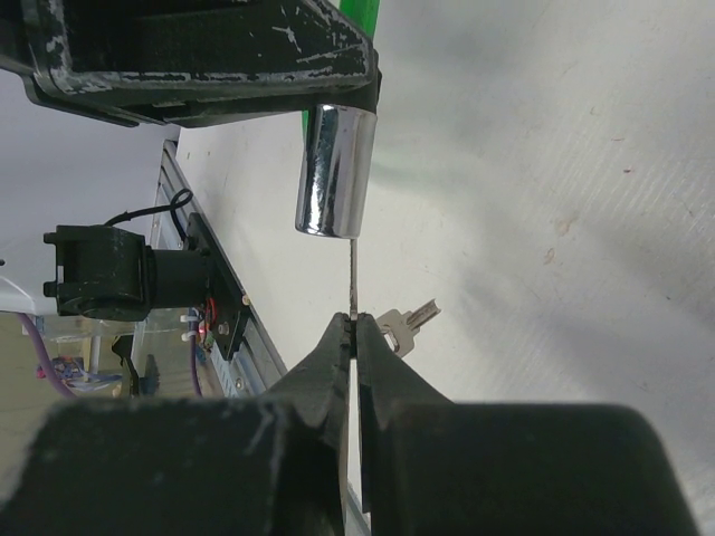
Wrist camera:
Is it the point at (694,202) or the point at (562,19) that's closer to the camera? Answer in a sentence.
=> The point at (694,202) is in front.
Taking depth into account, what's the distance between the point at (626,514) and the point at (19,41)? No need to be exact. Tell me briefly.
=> Approximately 15 cm.
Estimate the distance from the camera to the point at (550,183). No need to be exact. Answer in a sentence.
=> It's roughly 17 cm from the lens.
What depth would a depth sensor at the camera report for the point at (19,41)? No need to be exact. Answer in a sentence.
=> The depth is 11 cm.
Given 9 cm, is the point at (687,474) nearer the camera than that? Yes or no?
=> no
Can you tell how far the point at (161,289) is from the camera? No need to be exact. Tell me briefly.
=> 43 cm.
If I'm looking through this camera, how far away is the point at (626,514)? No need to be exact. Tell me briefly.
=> Estimated at 3 cm.
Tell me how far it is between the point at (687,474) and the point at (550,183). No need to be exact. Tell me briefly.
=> About 11 cm, straight-line.
